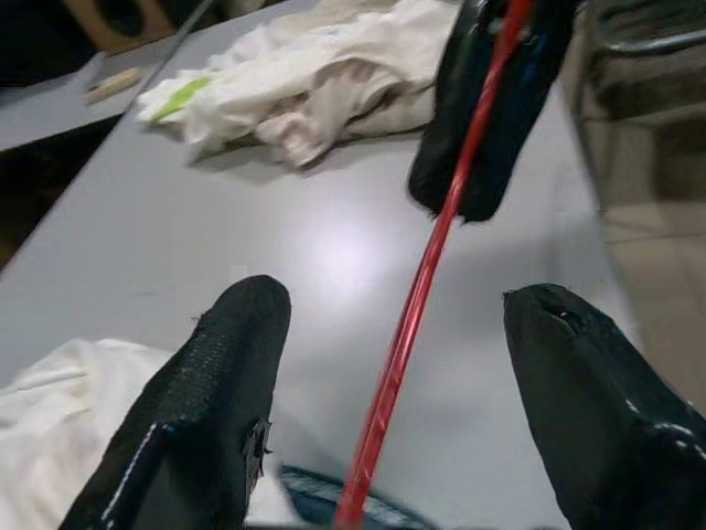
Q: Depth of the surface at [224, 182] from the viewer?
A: 53.8 cm
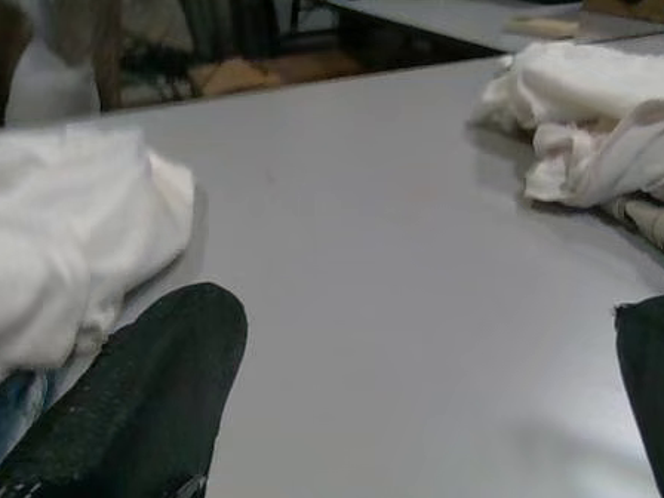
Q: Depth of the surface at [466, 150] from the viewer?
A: 52.6 cm
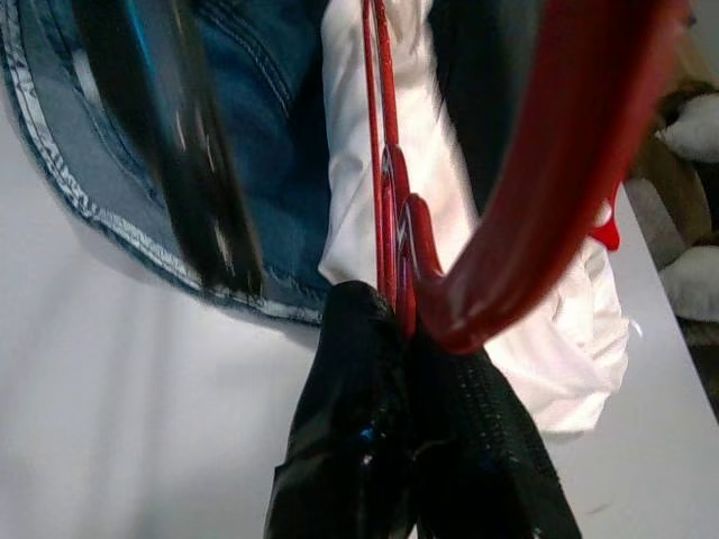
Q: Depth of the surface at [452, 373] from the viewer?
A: 6.7 cm
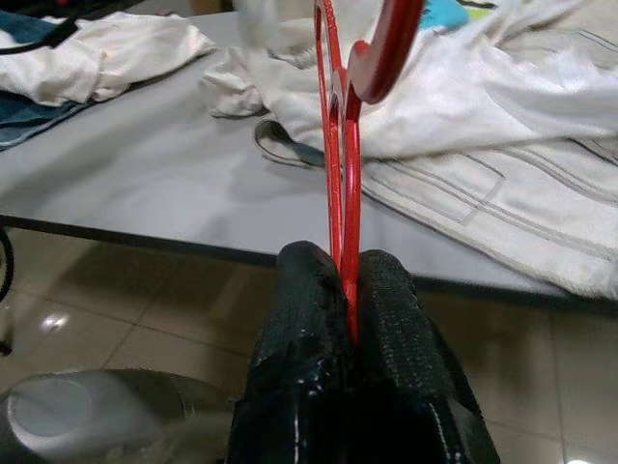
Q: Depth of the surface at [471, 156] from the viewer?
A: 27.6 cm
